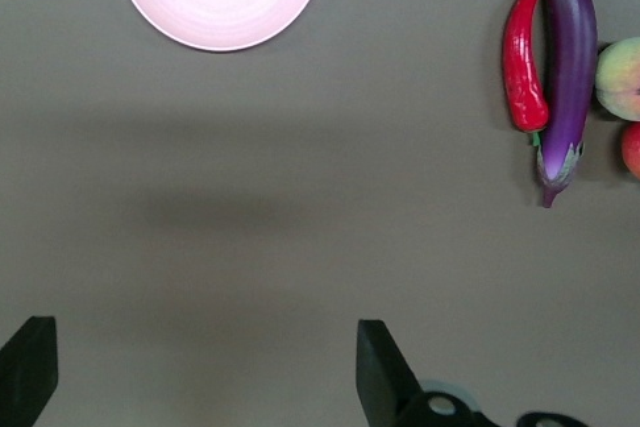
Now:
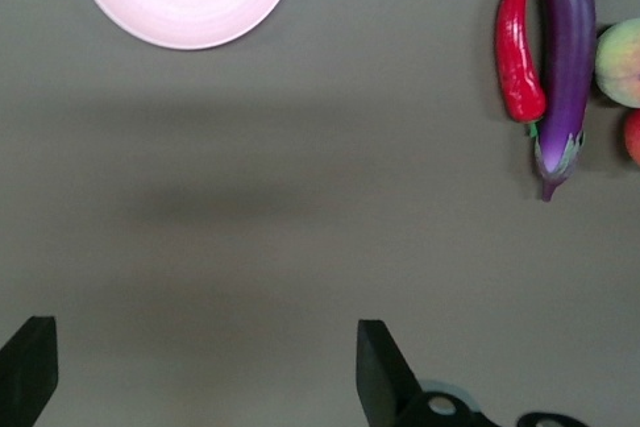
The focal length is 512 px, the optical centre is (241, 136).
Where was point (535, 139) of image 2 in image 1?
[537, 147]
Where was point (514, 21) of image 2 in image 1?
[520, 36]
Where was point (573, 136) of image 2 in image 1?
[573, 146]
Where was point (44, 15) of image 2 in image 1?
[81, 14]
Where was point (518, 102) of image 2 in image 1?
[522, 112]
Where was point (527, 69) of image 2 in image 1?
[532, 81]
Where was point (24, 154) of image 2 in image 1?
[55, 145]
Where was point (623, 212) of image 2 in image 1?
[619, 221]
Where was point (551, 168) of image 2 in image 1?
[552, 175]
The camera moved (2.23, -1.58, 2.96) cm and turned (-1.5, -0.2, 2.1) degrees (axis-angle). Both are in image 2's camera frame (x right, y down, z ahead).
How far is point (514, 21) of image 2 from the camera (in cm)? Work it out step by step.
In image 1: (520, 36)
Lens distortion: small
Corrected for the turn = (520, 36) rotated by (1.5, 0.2, -2.1) degrees = (520, 12)
Parallax in y = 12 - 21 = -9 px, too small to triangulate
Estimated depth ≈ 47.0 cm
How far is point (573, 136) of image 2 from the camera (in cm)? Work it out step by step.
In image 1: (573, 146)
Lens distortion: small
Corrected for the turn = (573, 146) rotated by (1.5, 0.2, -2.1) degrees = (575, 120)
Parallax in y = 120 - 136 = -16 px
Pixels from centre = 120 - 136 = -16 px
Depth = (focal length × move down - pixels from centre × move ahead) / parallax = (512 × (-1.58) - (-16) × 2.96) / (-16) = (-808.96 - (-47.36)) / (-16) = -761.6 / (-16) = 47.6 cm
